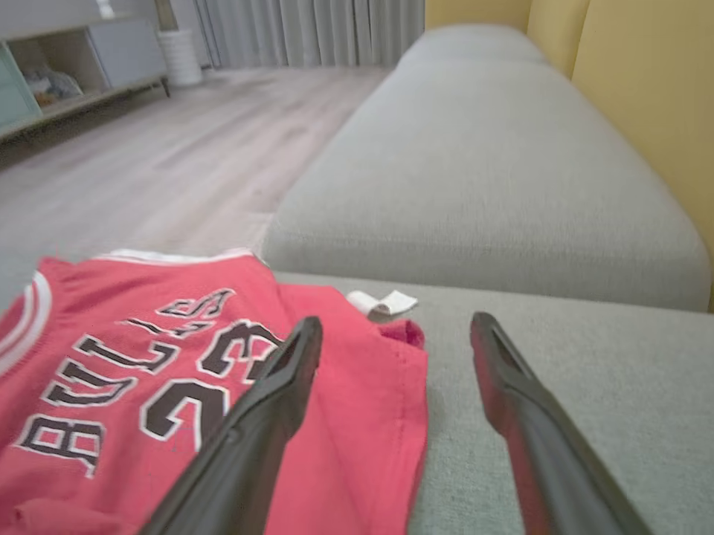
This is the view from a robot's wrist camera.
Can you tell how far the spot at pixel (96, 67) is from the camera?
2189 millimetres.
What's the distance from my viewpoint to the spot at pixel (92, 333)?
262 millimetres.
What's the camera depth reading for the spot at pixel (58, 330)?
275 millimetres.
